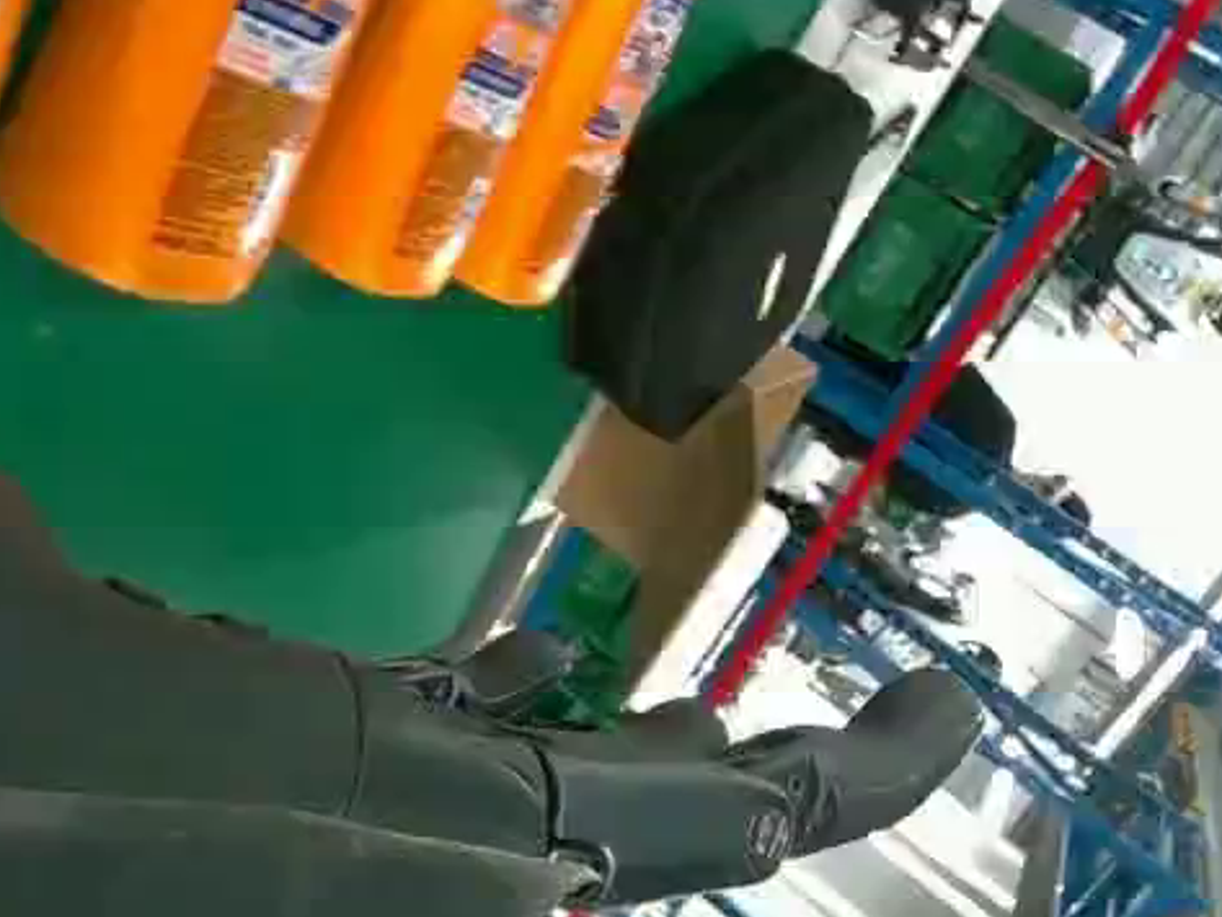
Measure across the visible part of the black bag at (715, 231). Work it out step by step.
Actual span ≈ 29.2 cm
Opposite edges: (628, 414), (800, 58)
Span in the image = √((800 - 628)² + (414 - 58)²) = 395 px
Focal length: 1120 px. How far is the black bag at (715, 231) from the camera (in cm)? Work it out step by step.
Distance from the camera = focal length · actual span / span in the image = 1120 · 29.2 / 395 = 82.8 cm
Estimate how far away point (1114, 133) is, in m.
2.59
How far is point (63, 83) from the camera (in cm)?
33.3
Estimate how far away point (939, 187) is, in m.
2.82
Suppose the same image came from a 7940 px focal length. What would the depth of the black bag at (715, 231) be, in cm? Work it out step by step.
Distance from the camera = focal length · actual span / span in the image = 7940 · 29.2 / 395 = 587.0 cm
